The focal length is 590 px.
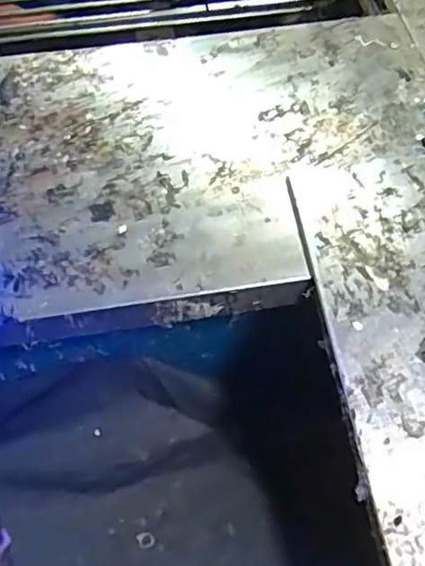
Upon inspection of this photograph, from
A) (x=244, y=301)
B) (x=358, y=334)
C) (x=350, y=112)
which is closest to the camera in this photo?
(x=358, y=334)

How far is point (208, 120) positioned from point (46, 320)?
22.5 centimetres

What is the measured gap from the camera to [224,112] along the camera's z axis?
1.740 ft

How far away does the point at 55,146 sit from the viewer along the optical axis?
1.717 ft

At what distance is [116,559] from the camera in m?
0.52

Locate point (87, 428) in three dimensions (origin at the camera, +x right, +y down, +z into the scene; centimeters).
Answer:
(-11.7, 13.4, 58.1)

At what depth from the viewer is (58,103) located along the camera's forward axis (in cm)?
55.3

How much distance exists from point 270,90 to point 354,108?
81 mm

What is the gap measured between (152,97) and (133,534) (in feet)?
1.27

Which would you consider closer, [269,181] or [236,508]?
[269,181]

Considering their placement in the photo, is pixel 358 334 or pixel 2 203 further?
pixel 2 203

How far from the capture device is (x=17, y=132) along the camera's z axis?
20.96 inches

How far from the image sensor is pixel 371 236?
45.5cm

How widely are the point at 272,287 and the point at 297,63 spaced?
0.25 metres

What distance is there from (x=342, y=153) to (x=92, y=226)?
22.1cm

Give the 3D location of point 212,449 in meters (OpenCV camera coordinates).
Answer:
(0.001, 0.162, 0.610)

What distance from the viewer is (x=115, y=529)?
532 millimetres

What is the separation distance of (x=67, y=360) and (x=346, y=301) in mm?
351

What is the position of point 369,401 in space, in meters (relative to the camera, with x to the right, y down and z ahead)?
(0.104, 0.076, 0.398)

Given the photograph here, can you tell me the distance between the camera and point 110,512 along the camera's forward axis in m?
0.54

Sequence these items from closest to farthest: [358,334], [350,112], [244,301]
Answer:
1. [358,334]
2. [244,301]
3. [350,112]

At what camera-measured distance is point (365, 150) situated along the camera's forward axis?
1.643 feet

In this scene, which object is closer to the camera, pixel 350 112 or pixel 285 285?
pixel 285 285
